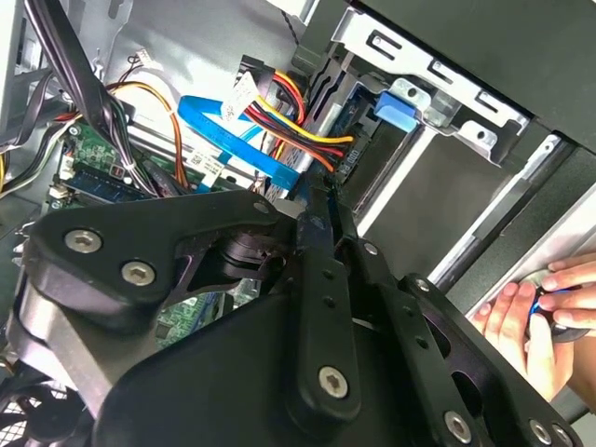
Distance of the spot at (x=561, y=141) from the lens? 14.4 centimeters.
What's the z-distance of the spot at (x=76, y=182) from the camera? 28.1 centimeters.
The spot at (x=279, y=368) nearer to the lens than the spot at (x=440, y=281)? Yes.
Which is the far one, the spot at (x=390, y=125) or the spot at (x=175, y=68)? The spot at (x=175, y=68).
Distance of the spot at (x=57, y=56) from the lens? 15.5 centimeters.
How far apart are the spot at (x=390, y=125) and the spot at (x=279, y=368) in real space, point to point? 11.6 centimeters.
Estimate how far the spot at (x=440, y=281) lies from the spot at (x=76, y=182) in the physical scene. 26.6 centimeters.
